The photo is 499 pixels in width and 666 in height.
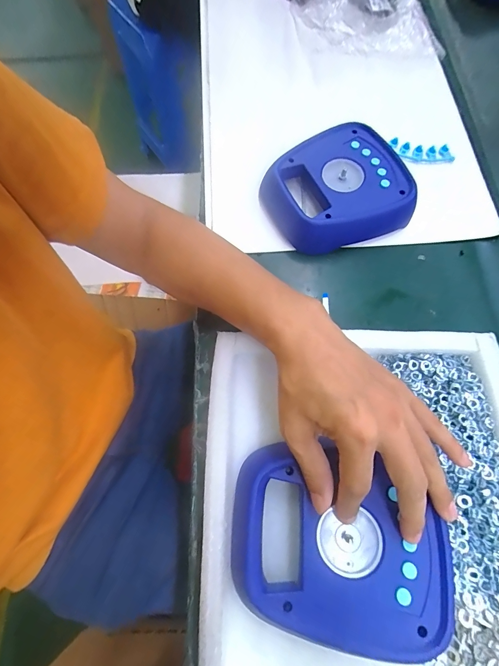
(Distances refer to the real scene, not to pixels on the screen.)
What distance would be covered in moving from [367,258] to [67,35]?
1.81 meters

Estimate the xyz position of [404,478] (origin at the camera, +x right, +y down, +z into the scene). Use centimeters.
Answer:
(11.3, 10.6, 23.9)

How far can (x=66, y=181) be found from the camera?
0.28 metres

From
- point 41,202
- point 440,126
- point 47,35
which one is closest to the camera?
point 41,202

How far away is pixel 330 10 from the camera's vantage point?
0.51 meters

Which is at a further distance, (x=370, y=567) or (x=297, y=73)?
(x=297, y=73)

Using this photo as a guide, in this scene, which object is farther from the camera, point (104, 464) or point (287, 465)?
point (104, 464)

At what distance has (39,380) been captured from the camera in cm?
32.7

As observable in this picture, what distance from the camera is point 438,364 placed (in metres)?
0.34

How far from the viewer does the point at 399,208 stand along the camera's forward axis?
15.89 inches

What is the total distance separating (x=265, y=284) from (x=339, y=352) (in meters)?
0.10

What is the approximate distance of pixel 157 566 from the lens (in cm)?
42.0

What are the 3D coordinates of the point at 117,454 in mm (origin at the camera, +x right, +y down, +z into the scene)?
(-176, 163, 439)

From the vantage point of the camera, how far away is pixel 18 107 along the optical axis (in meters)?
0.24

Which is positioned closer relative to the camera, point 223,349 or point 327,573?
point 327,573

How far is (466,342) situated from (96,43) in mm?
1875

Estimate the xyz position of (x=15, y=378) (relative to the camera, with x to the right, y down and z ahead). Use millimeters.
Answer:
(-215, 42, 301)

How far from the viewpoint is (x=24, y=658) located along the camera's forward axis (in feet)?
2.83

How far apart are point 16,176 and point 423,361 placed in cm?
39.9

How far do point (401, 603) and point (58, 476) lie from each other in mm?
362

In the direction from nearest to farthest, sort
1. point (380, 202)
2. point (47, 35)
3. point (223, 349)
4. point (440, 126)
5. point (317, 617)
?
point (317, 617) < point (223, 349) < point (380, 202) < point (440, 126) < point (47, 35)

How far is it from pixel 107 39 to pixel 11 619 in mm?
2090

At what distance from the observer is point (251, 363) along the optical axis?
1.162 ft
